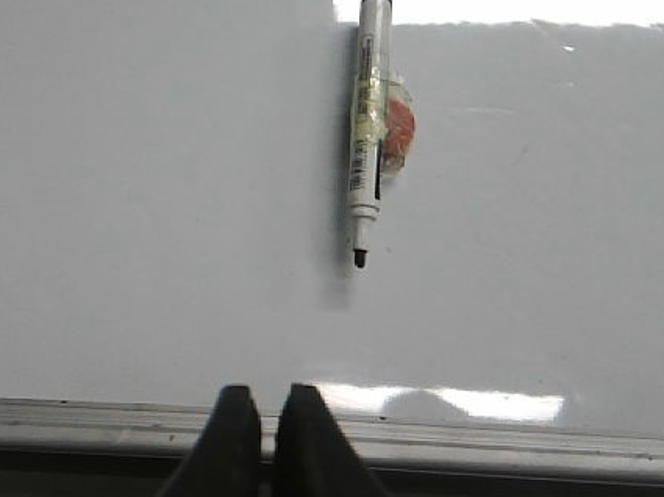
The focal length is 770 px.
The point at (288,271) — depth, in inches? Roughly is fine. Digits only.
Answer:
14
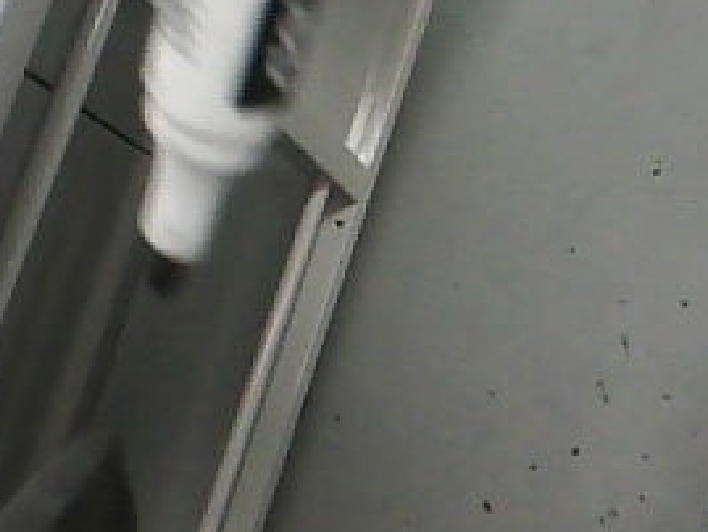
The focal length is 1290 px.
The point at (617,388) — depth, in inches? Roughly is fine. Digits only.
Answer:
41
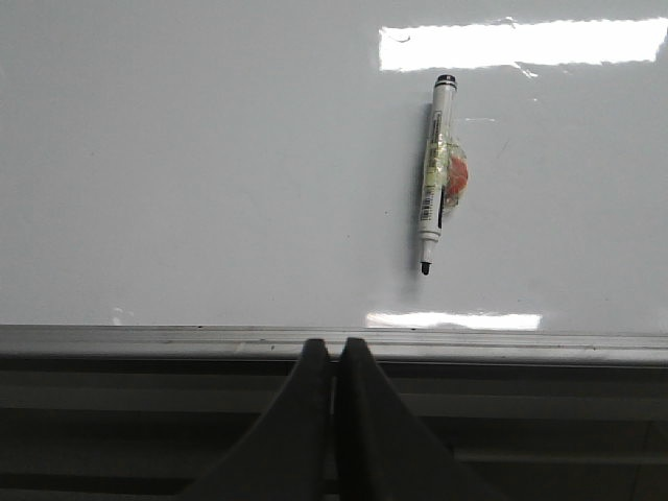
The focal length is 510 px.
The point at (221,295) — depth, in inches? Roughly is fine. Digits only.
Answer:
13
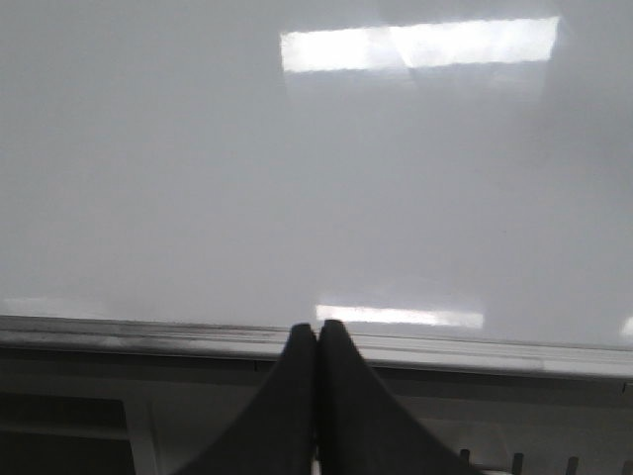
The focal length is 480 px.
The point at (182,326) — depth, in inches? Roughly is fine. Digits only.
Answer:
13
